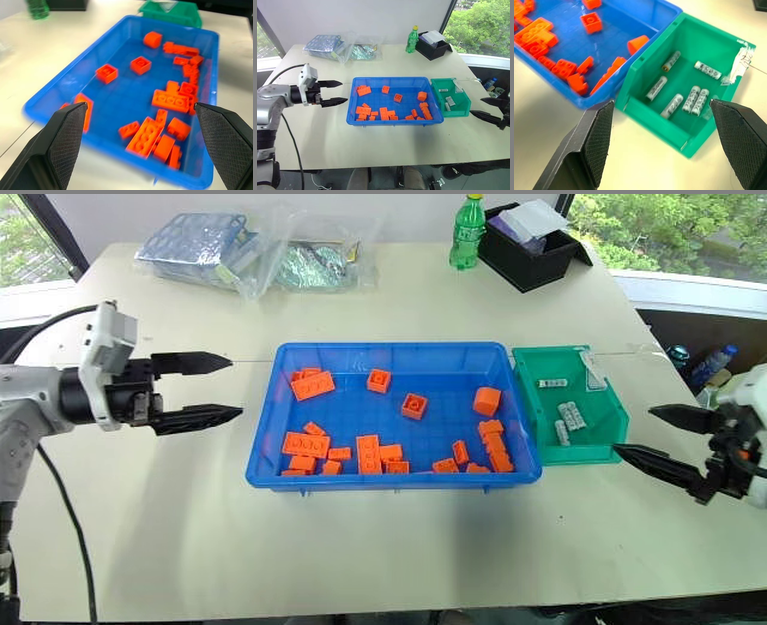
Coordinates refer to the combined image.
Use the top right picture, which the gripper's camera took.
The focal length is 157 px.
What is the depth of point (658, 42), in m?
0.222
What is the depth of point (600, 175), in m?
0.072
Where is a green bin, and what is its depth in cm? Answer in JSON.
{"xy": [644, 114], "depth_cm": 21.6}
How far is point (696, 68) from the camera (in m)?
0.291
